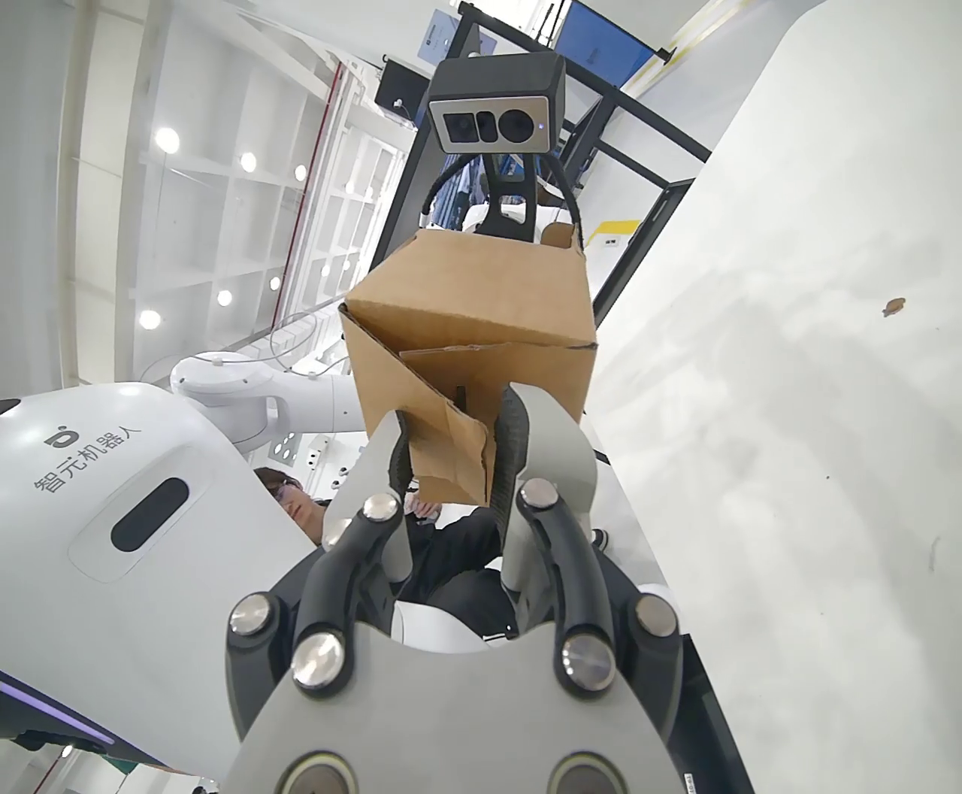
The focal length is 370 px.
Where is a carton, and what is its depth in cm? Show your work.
Pixel: (459, 315)
Edge pixels: (355, 381), (596, 346)
Span in pixels = sqrt((596 - 355)^2 + (381 - 346)^2) = 244 px
True span: about 8.3 cm
Depth = focal length * true span / span in pixels = 370 * 8.3 / 244 = 12.6 cm
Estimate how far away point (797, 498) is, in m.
0.229
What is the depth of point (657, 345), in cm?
45.2
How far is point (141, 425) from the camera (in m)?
0.285
